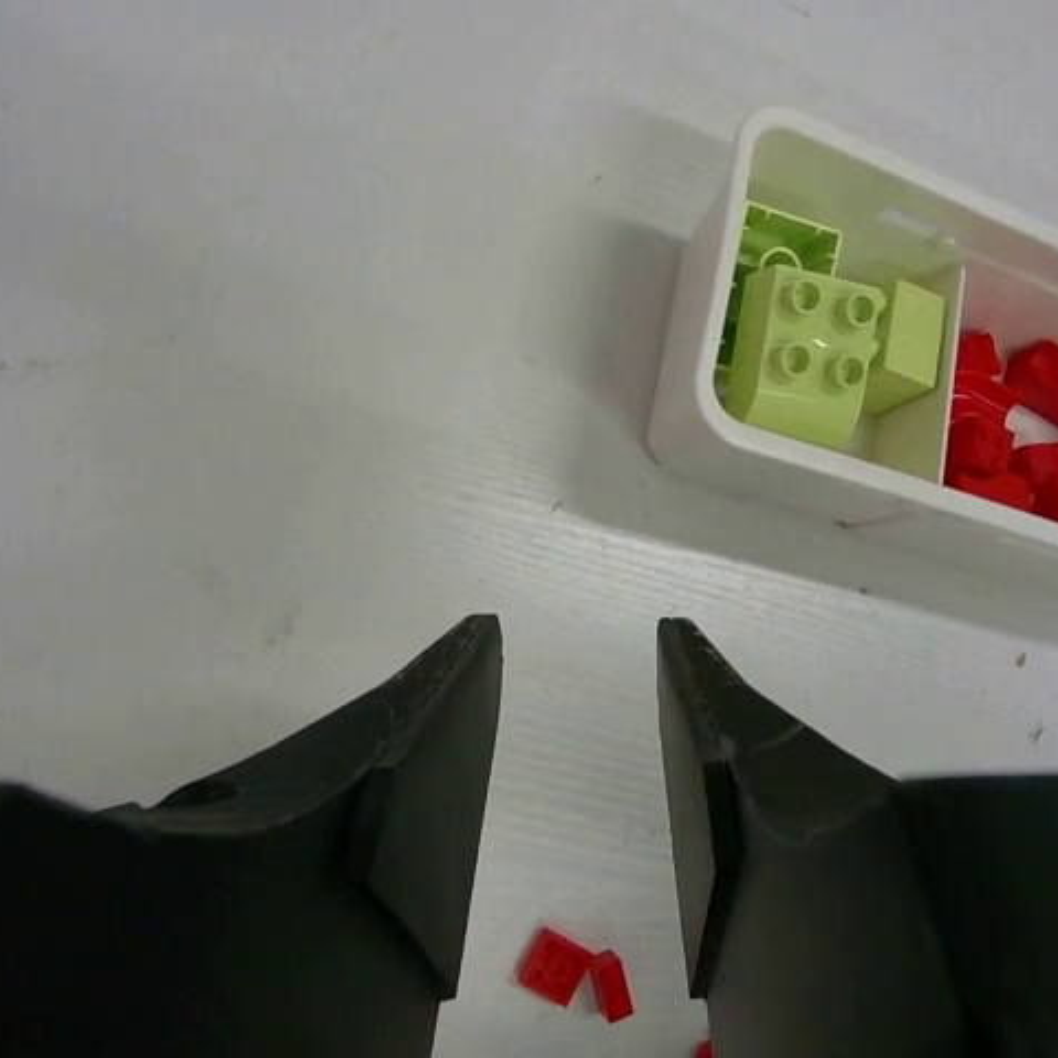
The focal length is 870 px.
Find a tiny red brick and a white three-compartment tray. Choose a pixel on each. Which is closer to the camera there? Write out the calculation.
Tiny red brick: pixel (554, 970), depth ≈ 23.6 cm
White three-compartment tray: pixel (1023, 281), depth ≈ 27.5 cm
Depths: 23.6 < 27.5
Answer: tiny red brick
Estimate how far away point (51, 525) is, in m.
0.214
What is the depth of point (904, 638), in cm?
29.4
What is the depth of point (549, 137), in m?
0.274
